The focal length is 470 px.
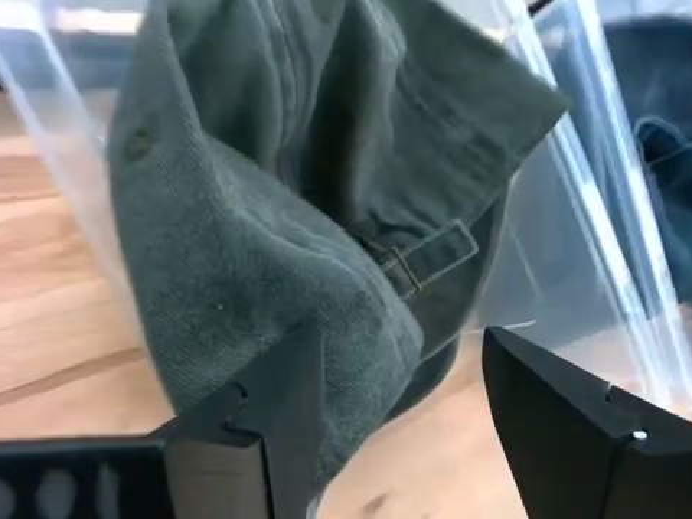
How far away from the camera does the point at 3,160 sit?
0.819 ft

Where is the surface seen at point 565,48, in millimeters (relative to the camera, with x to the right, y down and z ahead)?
(123, -118, 254)

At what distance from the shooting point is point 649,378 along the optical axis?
25.7 centimetres

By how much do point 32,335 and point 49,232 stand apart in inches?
2.12

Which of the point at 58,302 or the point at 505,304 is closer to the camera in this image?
the point at 58,302

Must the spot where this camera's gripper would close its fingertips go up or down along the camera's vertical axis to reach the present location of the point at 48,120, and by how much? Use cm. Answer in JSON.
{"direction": "up", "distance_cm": 9.7}

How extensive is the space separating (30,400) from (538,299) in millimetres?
305

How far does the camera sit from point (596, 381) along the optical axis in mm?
74

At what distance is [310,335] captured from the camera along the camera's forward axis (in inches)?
3.85

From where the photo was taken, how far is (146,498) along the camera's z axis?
3.7 centimetres

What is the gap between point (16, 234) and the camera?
0.807ft

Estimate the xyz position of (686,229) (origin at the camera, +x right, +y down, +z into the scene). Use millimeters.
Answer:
(233, -20, 305)

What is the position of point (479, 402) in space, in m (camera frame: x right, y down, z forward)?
(0.115, 0.124, 0.395)

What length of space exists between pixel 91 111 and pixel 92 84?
0.049ft

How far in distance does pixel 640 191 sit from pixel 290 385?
0.24 meters

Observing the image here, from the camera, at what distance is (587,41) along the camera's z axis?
24.7cm

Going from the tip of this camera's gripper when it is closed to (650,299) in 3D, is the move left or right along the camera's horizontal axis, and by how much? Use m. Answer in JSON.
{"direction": "right", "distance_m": 0.150}

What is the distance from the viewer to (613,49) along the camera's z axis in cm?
30.1

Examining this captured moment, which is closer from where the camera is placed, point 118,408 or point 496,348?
point 496,348

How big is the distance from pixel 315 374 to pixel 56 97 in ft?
0.85

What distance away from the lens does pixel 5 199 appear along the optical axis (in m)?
0.25

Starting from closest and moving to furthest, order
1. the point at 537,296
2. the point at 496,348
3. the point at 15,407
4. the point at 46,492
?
the point at 46,492 < the point at 496,348 < the point at 15,407 < the point at 537,296

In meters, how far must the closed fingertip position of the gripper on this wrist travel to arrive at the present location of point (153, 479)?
0.08

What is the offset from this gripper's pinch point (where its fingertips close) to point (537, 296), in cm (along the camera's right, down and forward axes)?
(11.9, 0.5, 21.1)

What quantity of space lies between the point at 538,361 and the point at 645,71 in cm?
31.4

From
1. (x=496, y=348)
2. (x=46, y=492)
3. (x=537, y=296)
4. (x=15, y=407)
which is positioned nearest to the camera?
(x=46, y=492)
